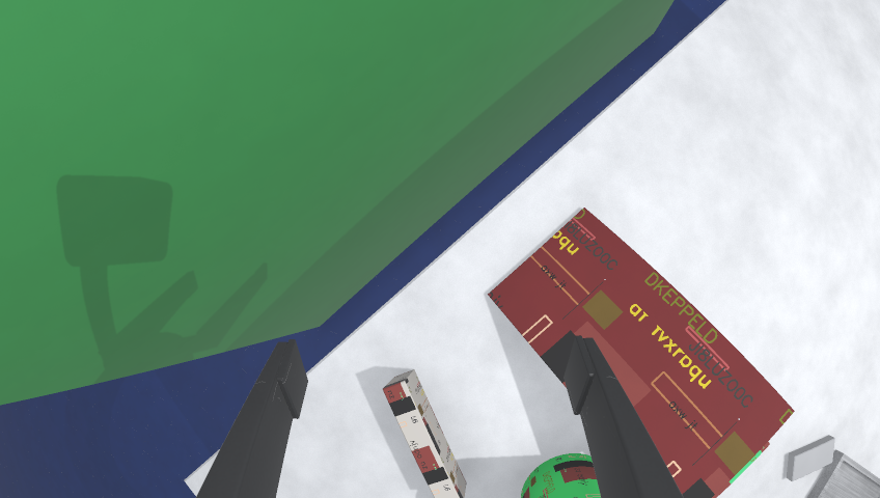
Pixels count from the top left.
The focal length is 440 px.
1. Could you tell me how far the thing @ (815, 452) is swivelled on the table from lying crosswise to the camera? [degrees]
8
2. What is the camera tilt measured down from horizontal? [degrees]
82
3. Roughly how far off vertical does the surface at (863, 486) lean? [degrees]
90
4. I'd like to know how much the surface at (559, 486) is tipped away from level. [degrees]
89
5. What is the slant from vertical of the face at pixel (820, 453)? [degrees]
90
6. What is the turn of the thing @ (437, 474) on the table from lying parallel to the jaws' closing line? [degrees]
67
